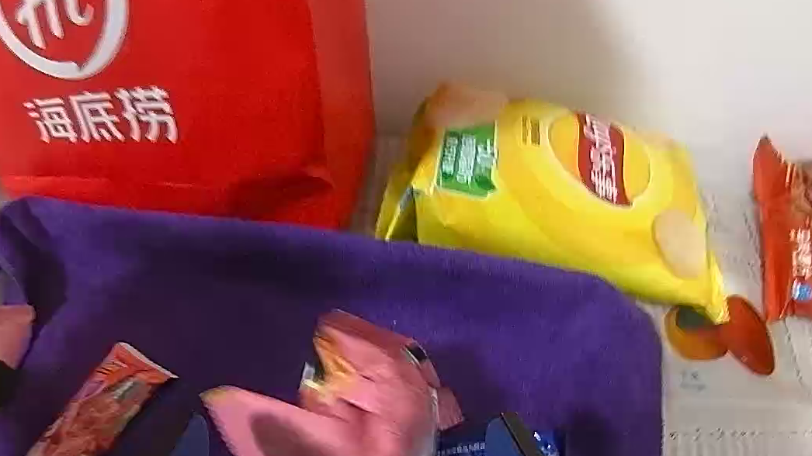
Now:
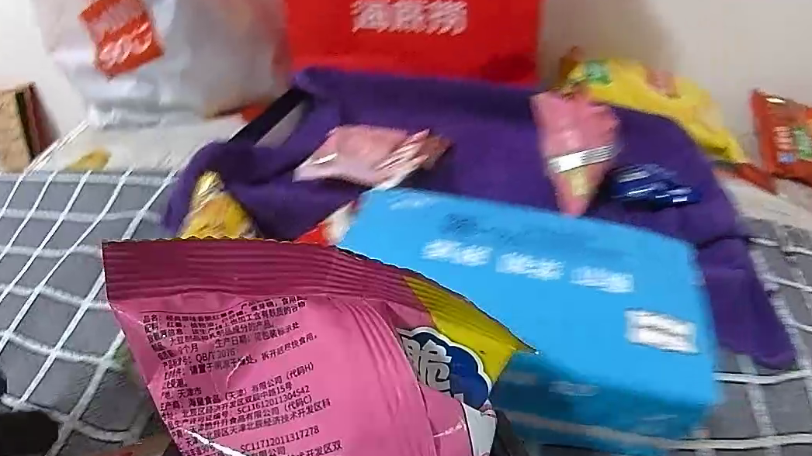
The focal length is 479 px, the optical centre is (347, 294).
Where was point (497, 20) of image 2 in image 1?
[232, 112]
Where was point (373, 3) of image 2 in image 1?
[46, 100]
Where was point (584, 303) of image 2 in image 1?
out of view
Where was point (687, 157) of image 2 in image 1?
[608, 411]
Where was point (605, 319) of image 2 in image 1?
out of view
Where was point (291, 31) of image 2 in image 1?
out of view
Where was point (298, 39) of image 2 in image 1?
out of view
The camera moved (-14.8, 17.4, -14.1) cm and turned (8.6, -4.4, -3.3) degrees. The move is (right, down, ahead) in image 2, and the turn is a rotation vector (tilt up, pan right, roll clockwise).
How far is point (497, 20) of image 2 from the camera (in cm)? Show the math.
Match in image 1: (232, 112)
Lens distortion: too large to triangulate
Estimated depth ≈ 32.6 cm
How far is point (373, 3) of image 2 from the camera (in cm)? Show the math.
Match in image 1: (46, 100)
Lens distortion: too large to triangulate
Estimated depth ≈ 35.0 cm
